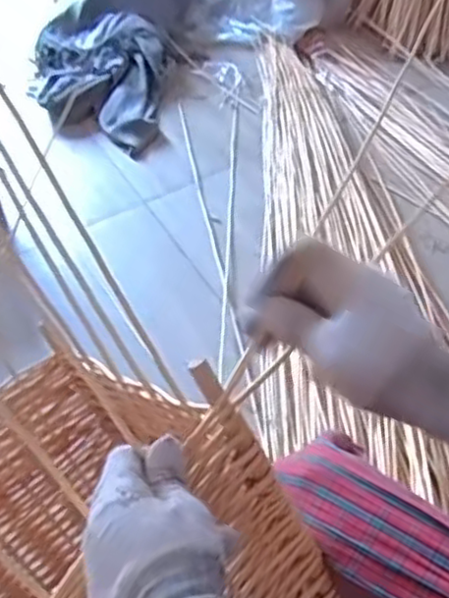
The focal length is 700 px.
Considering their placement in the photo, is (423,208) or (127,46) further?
(127,46)

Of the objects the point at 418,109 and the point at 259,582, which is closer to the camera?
the point at 259,582

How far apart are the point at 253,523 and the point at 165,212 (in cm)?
102.5

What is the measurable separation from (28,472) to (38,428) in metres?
0.04

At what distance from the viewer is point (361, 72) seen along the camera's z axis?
1704 mm

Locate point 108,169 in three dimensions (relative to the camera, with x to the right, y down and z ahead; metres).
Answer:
(-0.251, -0.279, 1.573)

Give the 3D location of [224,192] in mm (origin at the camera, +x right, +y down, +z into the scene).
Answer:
(2, -215, 1459)

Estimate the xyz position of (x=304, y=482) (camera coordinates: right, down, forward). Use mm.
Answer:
(65, 151, 557)

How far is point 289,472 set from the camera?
1.886 ft

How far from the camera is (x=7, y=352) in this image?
49.63 inches

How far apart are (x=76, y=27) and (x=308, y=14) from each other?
57.7 centimetres

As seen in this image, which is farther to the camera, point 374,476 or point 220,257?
point 220,257

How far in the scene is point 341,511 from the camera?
529mm

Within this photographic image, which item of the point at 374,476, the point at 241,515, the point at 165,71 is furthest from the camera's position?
the point at 165,71

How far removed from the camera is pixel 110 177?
5.104 ft

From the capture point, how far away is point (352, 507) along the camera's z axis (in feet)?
1.73

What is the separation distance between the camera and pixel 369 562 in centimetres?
49.9

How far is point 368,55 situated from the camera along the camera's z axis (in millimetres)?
1759

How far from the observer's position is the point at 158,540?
0.38 meters

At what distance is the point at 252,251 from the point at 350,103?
0.50 m

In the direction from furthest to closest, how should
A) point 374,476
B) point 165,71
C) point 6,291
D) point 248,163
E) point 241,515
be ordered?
point 165,71
point 248,163
point 6,291
point 374,476
point 241,515

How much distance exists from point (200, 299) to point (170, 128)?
1.694 feet

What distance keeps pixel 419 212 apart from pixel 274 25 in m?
0.72
